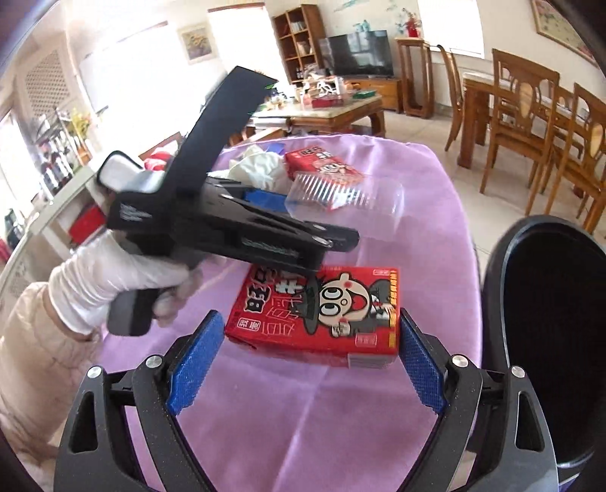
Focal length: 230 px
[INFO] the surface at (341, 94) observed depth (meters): 1.69
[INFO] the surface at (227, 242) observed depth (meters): 0.13
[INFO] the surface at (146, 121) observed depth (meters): 2.39
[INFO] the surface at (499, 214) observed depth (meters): 1.12
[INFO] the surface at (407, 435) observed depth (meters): 0.10
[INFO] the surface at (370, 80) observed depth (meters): 2.52
